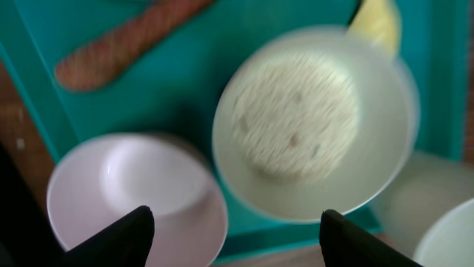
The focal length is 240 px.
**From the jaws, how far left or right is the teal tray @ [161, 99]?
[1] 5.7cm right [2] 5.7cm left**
2

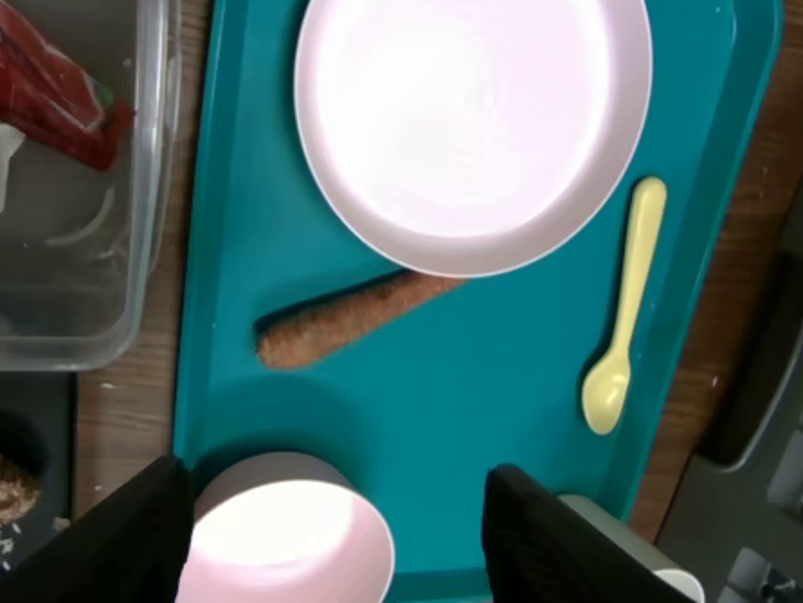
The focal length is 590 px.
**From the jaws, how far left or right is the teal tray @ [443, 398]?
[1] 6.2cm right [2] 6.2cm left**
1

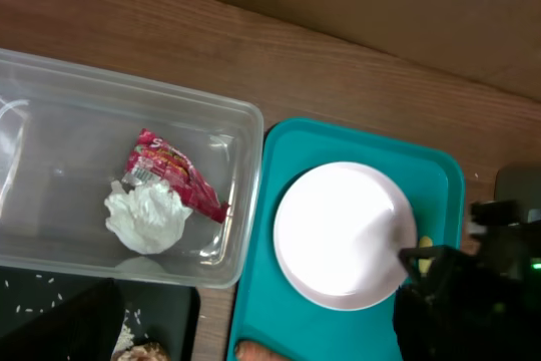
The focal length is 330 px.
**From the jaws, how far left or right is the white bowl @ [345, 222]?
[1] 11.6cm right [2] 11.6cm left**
1

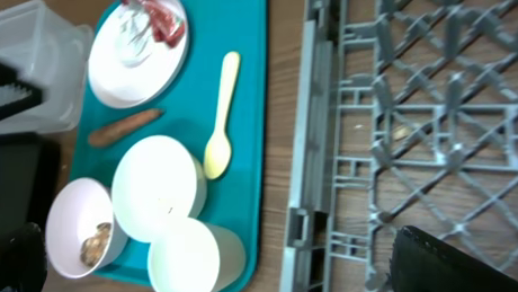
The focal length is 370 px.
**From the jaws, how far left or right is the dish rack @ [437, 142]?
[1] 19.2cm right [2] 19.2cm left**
1

